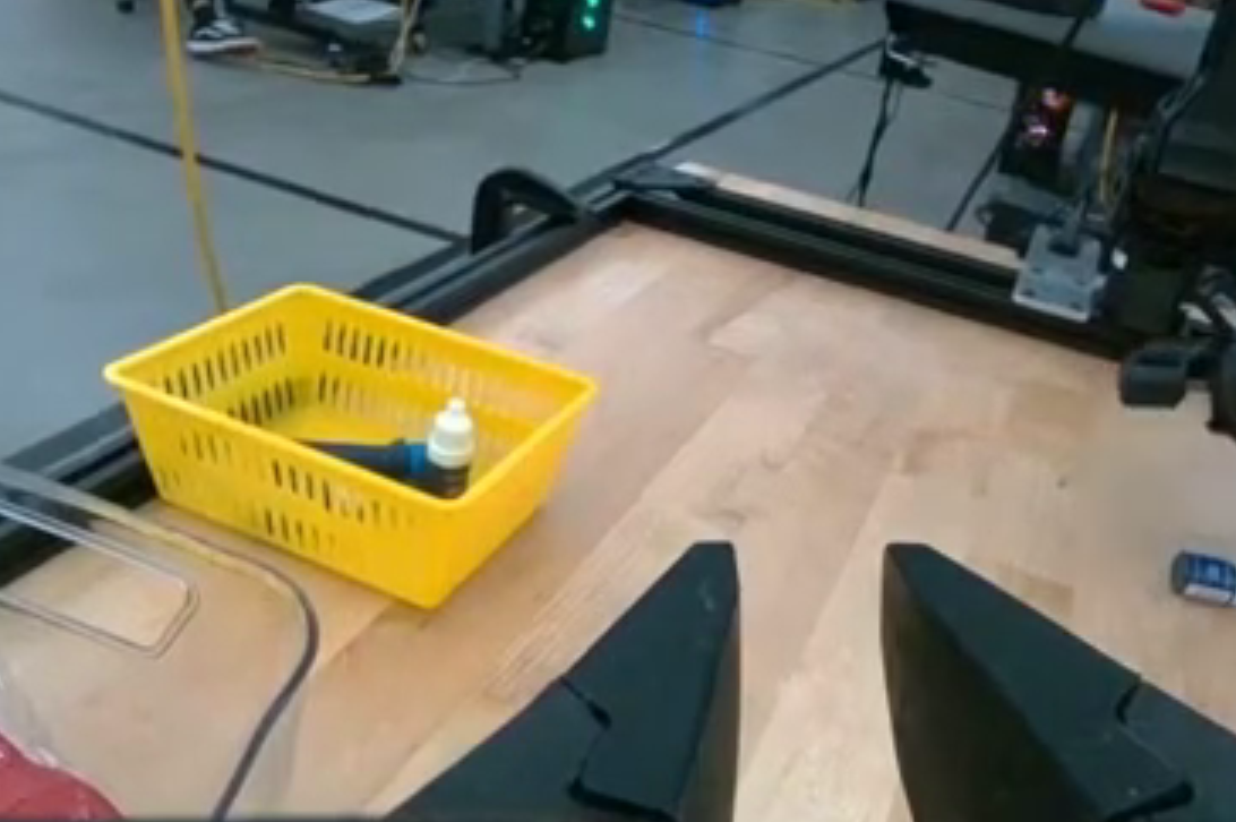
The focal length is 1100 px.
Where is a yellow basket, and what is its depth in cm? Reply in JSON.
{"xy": [307, 365], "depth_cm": 48.7}
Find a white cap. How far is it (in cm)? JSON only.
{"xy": [449, 446], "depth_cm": 42.7}
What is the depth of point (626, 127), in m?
4.077
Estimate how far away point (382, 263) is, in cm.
268.3
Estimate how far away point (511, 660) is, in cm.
38.5
